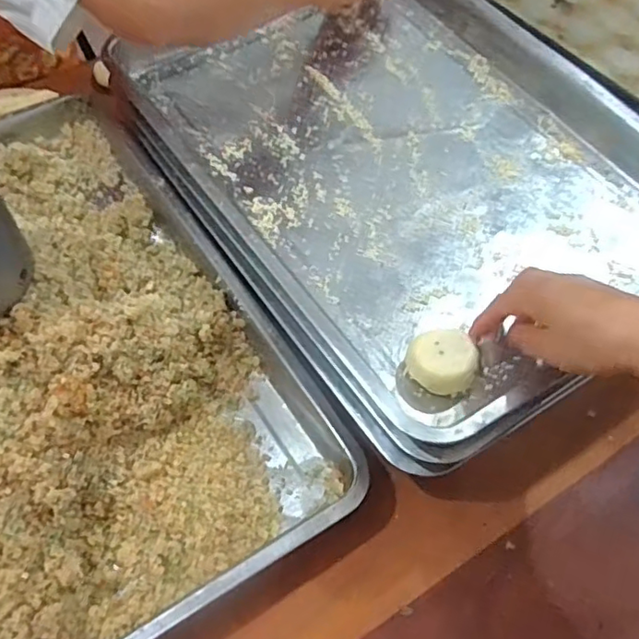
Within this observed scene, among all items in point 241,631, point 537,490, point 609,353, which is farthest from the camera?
point 537,490

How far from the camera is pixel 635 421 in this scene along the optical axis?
511 mm

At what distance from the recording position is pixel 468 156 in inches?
24.55

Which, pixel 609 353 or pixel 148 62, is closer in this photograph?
pixel 609 353

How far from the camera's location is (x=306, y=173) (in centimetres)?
61.6

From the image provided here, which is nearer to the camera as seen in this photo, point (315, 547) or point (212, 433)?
point (315, 547)

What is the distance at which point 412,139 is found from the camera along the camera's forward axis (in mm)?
639

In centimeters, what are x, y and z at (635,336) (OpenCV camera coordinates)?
(18.7, 1.1, 34.9)

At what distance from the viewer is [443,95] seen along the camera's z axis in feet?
2.21

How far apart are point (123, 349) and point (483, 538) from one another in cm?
32.6

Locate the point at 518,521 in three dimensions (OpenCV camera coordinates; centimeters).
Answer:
(16.1, 16.5, 46.5)

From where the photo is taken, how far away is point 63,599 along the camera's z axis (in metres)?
0.41

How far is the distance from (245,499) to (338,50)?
20.96 inches

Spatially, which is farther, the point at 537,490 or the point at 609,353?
the point at 537,490

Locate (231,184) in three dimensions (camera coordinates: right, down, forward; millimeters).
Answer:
(-88, -133, 609)

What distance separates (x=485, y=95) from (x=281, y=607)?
1.845 ft

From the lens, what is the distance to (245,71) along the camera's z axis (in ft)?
2.34

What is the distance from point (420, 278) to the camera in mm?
538

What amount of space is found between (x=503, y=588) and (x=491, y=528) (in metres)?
0.04

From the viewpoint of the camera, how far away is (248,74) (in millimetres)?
710

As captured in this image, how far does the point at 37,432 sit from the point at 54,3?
372mm

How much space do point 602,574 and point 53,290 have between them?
492mm

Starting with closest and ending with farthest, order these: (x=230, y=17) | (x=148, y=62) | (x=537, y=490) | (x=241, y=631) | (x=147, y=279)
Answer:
(x=241, y=631) → (x=537, y=490) → (x=147, y=279) → (x=230, y=17) → (x=148, y=62)
